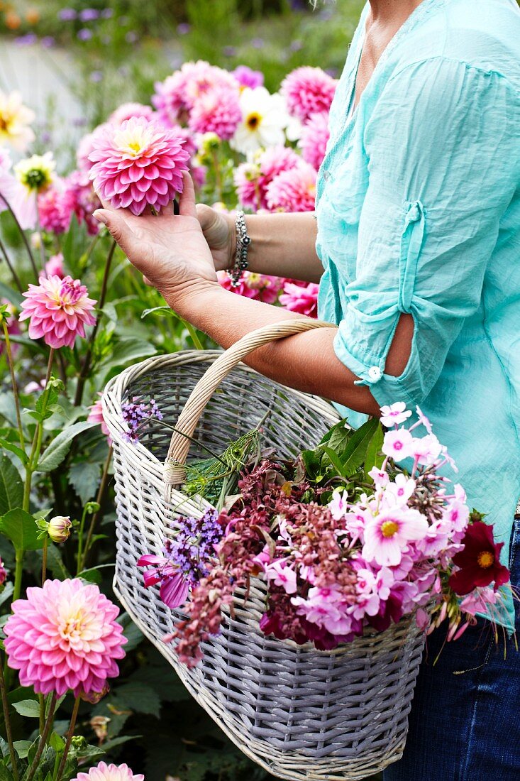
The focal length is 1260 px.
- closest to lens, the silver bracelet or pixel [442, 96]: pixel [442, 96]
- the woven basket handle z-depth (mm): 936
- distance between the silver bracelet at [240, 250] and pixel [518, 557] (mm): 430
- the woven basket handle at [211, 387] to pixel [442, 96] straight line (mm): 267
